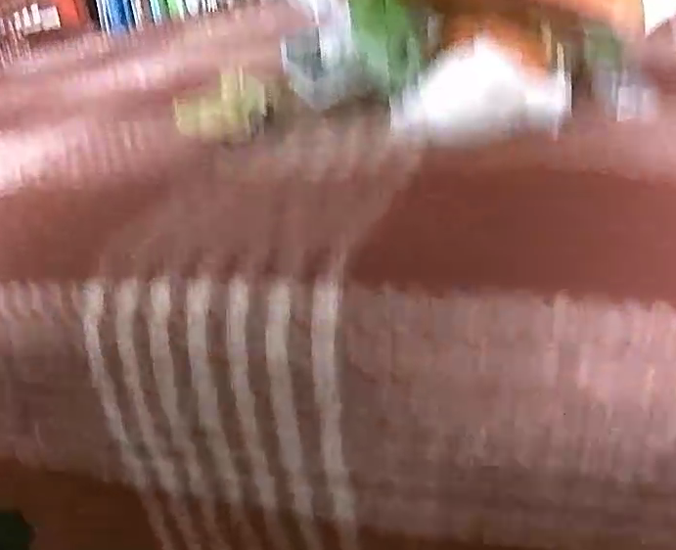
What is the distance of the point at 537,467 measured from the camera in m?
0.180

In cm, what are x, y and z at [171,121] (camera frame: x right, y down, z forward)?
(-8.4, -8.1, 36.6)

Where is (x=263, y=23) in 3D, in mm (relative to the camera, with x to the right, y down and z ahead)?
(-59, -214, 592)

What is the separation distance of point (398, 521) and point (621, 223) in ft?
0.358

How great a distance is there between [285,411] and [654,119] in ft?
0.618

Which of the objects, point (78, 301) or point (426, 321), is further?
point (78, 301)

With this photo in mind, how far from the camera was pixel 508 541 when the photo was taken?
19.5cm

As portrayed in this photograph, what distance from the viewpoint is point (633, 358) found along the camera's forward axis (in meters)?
0.164

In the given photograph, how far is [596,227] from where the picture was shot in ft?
0.659

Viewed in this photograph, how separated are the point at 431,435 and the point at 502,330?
1.40 inches

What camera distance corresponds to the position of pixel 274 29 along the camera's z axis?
55.2 centimetres

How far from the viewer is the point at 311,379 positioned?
0.642ft

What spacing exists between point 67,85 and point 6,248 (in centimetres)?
30.4

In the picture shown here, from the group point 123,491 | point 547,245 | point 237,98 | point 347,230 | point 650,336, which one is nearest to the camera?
point 650,336

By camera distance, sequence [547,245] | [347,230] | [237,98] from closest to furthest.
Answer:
[547,245] < [347,230] < [237,98]

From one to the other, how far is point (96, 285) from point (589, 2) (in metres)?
0.207

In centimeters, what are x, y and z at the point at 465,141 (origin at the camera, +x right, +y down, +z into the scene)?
(4.8, -5.1, 27.0)

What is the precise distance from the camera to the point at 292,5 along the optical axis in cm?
66.5

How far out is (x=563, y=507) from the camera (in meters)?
0.182

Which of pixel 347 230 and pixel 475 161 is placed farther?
pixel 475 161

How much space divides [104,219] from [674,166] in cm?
20.7

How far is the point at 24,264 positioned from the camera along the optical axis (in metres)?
0.247

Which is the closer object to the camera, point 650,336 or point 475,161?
point 650,336
